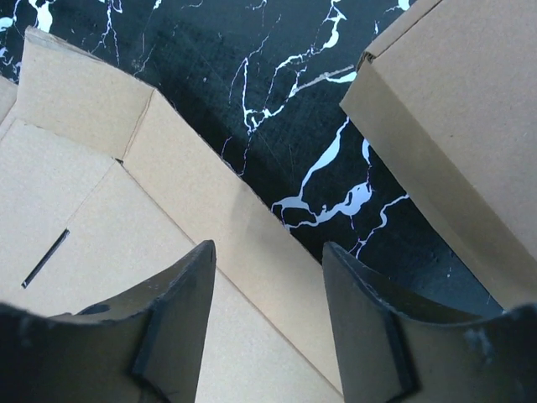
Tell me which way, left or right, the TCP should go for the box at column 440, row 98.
Right
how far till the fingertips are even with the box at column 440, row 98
16 millimetres
